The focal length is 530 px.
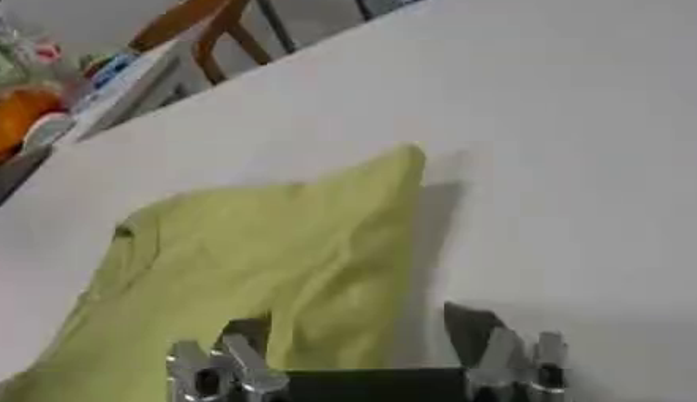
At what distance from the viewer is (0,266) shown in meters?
0.587

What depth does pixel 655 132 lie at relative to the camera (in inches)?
10.00

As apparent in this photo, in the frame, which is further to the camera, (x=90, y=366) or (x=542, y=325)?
(x=90, y=366)

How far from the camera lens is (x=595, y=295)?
0.205 metres

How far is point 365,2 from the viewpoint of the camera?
4.039 feet

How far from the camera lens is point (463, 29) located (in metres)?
0.448

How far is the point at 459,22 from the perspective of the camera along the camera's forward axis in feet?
1.514

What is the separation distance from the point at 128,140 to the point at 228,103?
0.613ft

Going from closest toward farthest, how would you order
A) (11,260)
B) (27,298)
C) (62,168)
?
(27,298) → (11,260) → (62,168)

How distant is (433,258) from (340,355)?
71 mm

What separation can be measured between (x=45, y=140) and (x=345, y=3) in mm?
1305

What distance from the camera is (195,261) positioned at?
13.95 inches

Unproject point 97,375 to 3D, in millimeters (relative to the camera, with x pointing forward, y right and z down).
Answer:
(314, -153, 106)

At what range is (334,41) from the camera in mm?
581

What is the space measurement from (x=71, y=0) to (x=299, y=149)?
238.6cm

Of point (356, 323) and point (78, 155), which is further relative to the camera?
point (78, 155)

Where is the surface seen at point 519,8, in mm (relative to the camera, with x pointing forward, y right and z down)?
(425, 138, -155)
